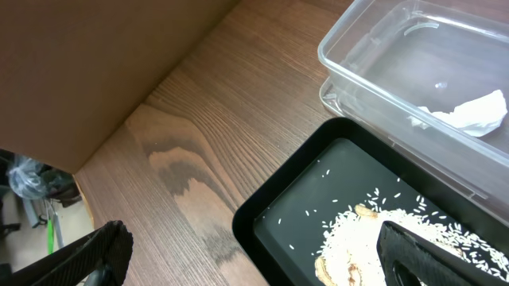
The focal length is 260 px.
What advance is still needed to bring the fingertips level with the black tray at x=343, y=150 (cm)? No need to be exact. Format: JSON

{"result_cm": 21}

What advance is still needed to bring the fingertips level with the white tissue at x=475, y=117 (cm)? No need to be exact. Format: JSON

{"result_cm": 16}

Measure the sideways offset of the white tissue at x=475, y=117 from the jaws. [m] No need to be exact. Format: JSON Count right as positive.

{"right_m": 0.22}

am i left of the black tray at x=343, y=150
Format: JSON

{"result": true}

